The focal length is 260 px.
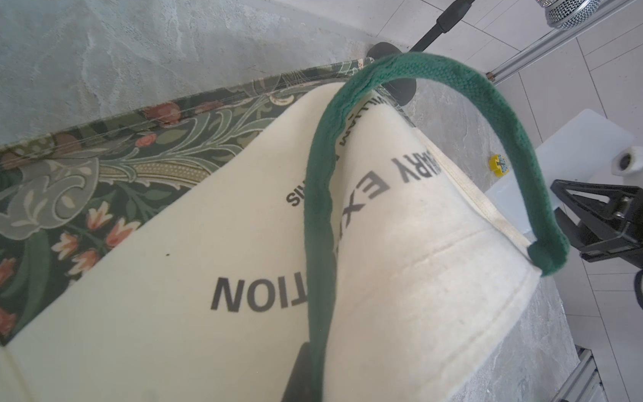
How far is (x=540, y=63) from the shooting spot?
0.686 metres

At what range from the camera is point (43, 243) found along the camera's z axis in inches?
5.92

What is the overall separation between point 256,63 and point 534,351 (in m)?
0.727

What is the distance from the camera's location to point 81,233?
0.510ft

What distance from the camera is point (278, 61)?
35.6 cm

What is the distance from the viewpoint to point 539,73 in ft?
2.269

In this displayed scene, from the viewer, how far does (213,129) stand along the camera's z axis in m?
0.196

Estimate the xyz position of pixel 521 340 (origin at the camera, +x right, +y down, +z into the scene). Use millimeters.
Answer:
(404, 263, 502)

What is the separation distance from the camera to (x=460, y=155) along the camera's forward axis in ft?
1.771

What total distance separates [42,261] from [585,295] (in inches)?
40.26

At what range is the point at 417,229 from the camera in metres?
0.074

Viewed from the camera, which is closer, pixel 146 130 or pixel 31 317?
pixel 31 317

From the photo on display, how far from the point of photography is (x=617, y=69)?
56.7 cm

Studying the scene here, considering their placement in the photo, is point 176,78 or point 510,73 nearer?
point 176,78

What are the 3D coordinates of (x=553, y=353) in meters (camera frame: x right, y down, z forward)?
(0.520, 0.319, 0.557)

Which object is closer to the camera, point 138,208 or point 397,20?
point 138,208

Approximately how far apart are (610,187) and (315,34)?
1.464ft

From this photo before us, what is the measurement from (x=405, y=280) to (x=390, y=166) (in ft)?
0.137

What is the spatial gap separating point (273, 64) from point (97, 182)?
258 mm

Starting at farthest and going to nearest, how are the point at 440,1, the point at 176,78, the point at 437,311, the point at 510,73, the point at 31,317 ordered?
1. the point at 510,73
2. the point at 440,1
3. the point at 176,78
4. the point at 31,317
5. the point at 437,311

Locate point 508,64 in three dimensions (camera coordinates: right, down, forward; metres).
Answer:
(0.539, -0.367, 0.730)

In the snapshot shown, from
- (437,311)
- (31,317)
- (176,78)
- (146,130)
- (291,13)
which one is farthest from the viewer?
(291,13)

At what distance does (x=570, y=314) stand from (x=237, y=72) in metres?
0.989
